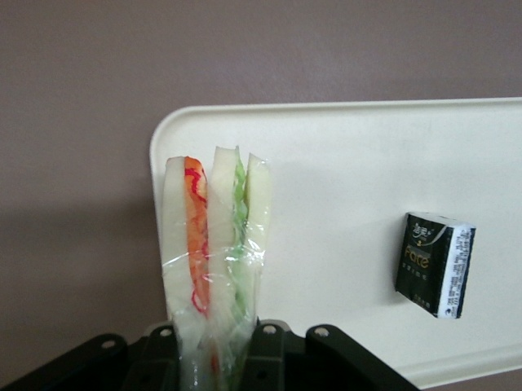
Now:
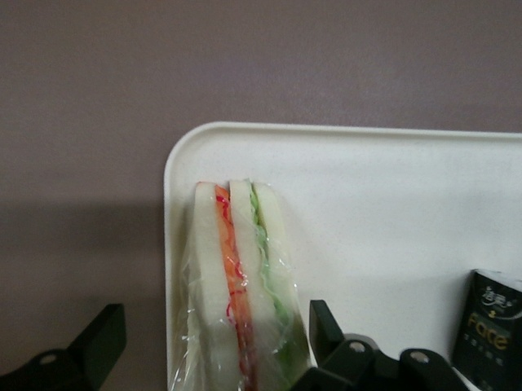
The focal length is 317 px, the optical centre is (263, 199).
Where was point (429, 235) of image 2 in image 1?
[370, 187]
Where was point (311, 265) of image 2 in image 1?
[278, 219]
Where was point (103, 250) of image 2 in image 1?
[104, 221]
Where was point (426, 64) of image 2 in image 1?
[358, 47]
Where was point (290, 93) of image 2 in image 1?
[248, 78]
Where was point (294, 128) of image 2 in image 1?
[253, 107]
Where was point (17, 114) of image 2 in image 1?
[18, 112]
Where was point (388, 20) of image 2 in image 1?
[324, 13]
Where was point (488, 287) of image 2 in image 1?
[417, 224]
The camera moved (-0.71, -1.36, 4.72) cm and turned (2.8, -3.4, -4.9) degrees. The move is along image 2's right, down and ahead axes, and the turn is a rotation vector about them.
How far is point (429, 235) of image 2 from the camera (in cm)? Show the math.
In image 1: (370, 187)
Lens distortion: small
With the camera's turn undone = (370, 187) rotated by (-2.8, 3.4, 4.9) degrees = (391, 213)
Parallax in x = 391 − 429 = -38 px
Pixels from centre = 391 − 263 = 128 px
Depth = (focal length × move right − pixels from centre × move ahead) / parallax = (317 × (-0.71) − 128 × 4.72) / (-38) = (-225.07 − 604.16) / (-38) = -829.23 / (-38) = 21.8 cm
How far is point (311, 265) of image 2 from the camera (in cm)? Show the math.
In image 1: (278, 219)
Lens distortion: small
With the camera's turn undone = (278, 219) rotated by (-2.8, 3.4, 4.9) degrees = (295, 237)
Parallax in y = 237 − 265 = -28 px
Pixels from centre = 237 − 199 = 38 px
Depth = (focal length × move down − pixels from centre × move ahead) / parallax = (317 × (-1.36) − 38 × 4.72) / (-28) = (-431.12 − 179.36) / (-28) = -610.48 / (-28) = 21.8 cm
